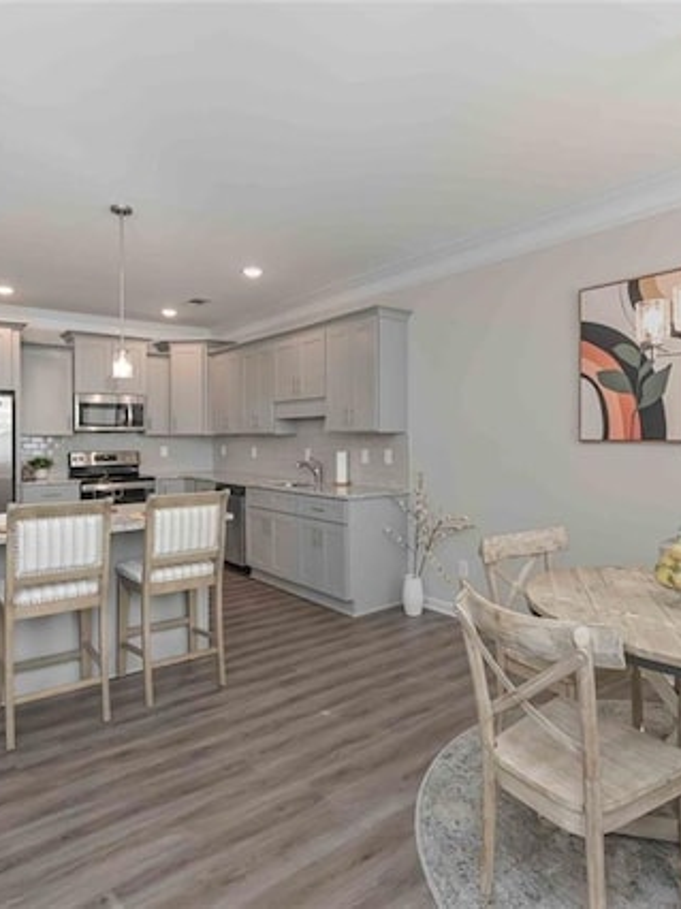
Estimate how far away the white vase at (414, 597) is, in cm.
465.2
